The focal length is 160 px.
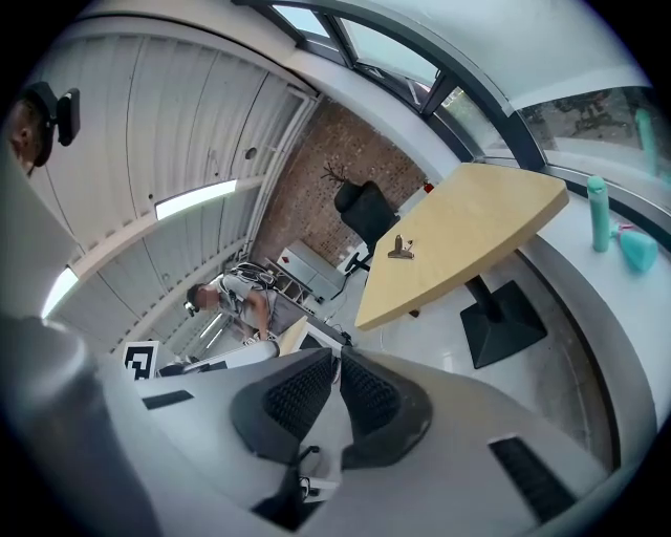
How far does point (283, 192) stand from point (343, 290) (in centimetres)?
247.9

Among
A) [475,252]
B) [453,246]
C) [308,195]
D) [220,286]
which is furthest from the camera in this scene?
[308,195]

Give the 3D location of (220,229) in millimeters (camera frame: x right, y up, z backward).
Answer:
(-2501, 872, -2941)

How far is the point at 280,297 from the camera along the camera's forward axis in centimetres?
145.3

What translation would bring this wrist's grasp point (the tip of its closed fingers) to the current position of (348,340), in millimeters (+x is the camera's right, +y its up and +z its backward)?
(144, -729, -1548)

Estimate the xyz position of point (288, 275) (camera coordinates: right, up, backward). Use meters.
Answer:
(-1.268, -0.161, -4.145)

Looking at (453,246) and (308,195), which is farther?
(308,195)

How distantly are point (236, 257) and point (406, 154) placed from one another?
467.0 cm

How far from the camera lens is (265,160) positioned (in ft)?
8.78

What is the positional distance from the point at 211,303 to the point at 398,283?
4.507ft

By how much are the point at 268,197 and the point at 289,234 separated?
96.9 cm

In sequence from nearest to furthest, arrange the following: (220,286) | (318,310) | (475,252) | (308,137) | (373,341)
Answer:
(475,252) → (220,286) → (373,341) → (308,137) → (318,310)

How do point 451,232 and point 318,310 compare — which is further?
point 318,310

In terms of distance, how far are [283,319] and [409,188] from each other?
2759 mm

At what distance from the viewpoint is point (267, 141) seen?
7.471ft

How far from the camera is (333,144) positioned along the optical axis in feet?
7.69

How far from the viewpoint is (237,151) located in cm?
189.7

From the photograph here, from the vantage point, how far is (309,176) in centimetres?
279.4

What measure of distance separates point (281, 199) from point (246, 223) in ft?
4.52

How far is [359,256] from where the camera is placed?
3495 millimetres

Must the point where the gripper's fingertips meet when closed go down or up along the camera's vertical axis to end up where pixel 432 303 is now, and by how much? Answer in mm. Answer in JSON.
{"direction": "down", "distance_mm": 229}

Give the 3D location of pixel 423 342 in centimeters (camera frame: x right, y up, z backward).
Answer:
(63.0, -53.1, -100.8)

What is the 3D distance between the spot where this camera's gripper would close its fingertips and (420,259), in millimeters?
403

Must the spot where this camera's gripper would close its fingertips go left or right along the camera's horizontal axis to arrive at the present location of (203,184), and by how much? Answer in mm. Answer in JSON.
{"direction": "left", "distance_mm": 1936}

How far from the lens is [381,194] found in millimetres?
1210

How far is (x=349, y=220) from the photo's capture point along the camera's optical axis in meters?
1.54

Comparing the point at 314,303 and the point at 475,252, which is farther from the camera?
the point at 314,303
